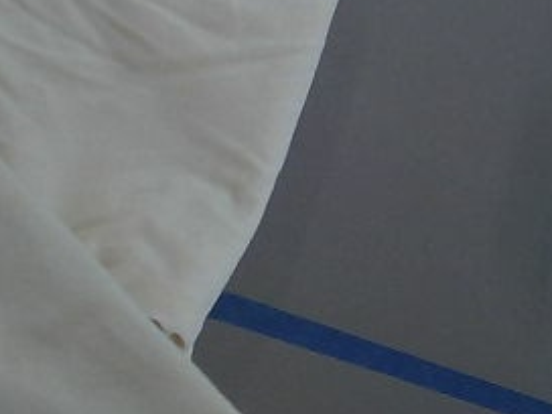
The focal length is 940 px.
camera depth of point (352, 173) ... 344 millimeters
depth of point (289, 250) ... 328 millimeters
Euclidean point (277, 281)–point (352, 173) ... 51 millimeters
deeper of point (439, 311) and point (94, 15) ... point (439, 311)
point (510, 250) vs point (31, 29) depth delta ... 107 millimeters
